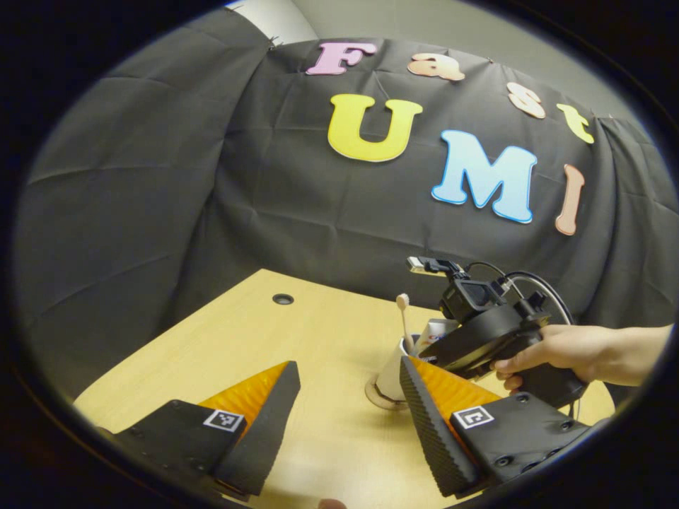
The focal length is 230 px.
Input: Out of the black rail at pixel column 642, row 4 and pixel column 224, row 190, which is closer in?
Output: Not in view
Input: wooden desktop visible? (Y/N)
Output: Y
Input: Of pixel column 303, row 97 and pixel column 233, row 296, which is a longer way from the camera?
Output: pixel column 303, row 97
